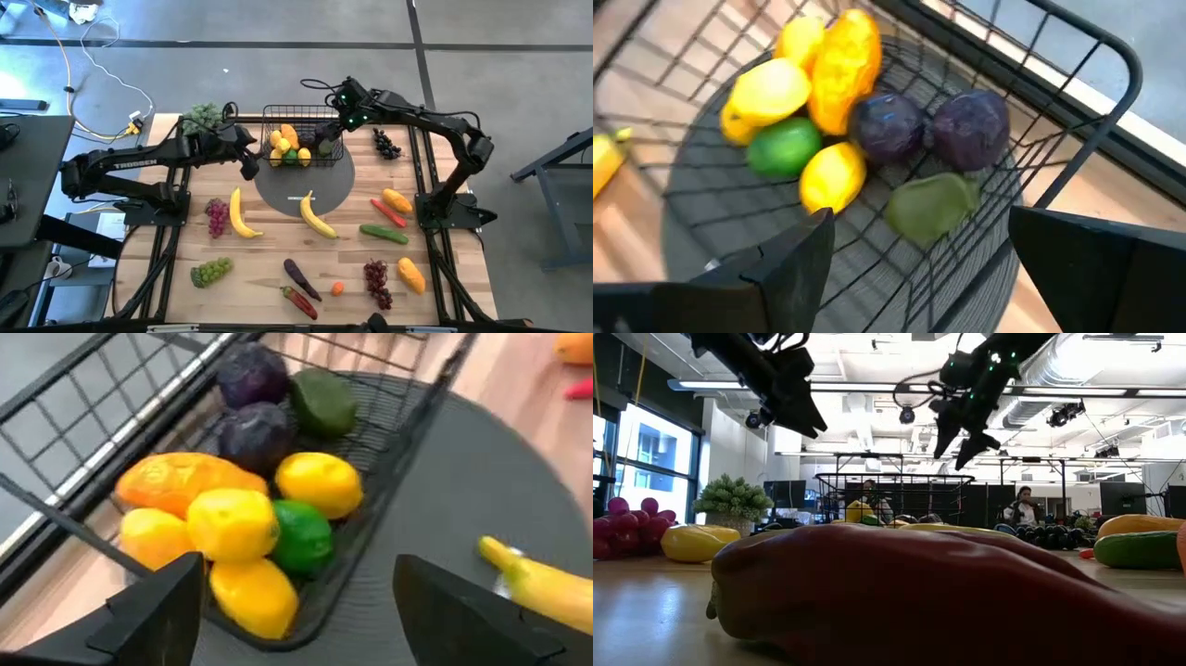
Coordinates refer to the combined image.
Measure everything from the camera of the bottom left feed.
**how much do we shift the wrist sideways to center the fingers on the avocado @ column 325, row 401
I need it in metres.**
right 0.039 m

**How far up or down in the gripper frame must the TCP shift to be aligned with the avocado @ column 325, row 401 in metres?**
up 0.013 m

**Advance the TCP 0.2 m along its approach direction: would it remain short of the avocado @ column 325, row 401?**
yes

